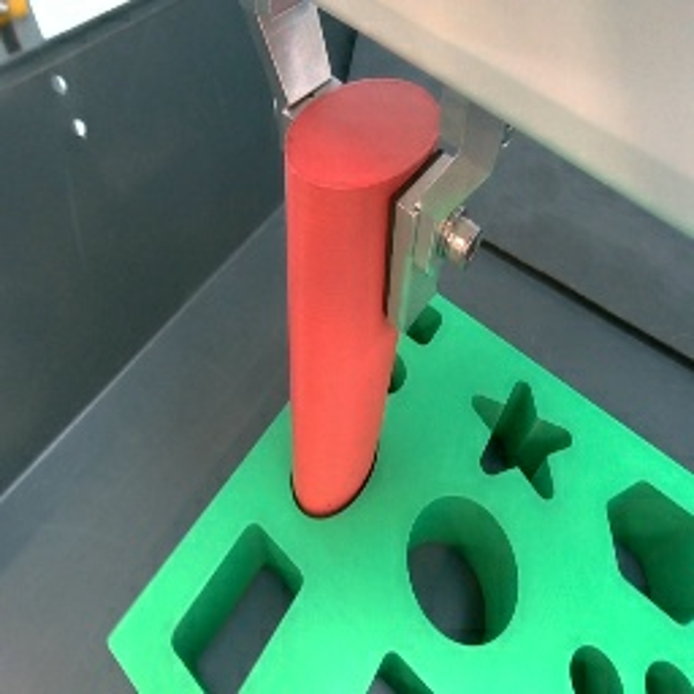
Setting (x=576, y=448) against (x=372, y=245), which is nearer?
(x=372, y=245)

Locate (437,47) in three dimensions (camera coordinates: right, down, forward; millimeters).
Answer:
(19, -43, 81)

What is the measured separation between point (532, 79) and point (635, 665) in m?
0.198

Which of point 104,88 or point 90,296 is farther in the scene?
point 90,296

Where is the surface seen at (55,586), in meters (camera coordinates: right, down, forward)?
(-0.156, 0.099, 0.230)

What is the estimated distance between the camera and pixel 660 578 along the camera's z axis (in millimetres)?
232

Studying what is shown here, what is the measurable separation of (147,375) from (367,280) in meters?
0.235

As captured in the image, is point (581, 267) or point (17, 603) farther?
point (581, 267)

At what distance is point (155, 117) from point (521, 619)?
0.303 meters

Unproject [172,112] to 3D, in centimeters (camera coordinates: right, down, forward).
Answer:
(-11.4, -12.0, 28.7)

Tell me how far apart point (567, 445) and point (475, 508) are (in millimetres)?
67

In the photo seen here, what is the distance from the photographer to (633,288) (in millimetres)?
334

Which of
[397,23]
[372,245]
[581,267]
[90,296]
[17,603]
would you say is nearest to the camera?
[397,23]

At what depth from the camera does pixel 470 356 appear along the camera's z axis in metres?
0.258

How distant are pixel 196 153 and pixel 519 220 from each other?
0.884ft

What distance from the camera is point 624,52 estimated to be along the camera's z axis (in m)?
0.063

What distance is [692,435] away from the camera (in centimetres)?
29.6

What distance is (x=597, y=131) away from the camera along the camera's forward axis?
0.069m

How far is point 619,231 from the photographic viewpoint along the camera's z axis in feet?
1.101

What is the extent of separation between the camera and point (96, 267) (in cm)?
26.9

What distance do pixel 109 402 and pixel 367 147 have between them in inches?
9.95

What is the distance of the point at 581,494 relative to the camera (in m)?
0.217

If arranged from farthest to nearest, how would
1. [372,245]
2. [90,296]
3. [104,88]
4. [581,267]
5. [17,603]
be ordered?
[581,267] → [90,296] → [104,88] → [17,603] → [372,245]
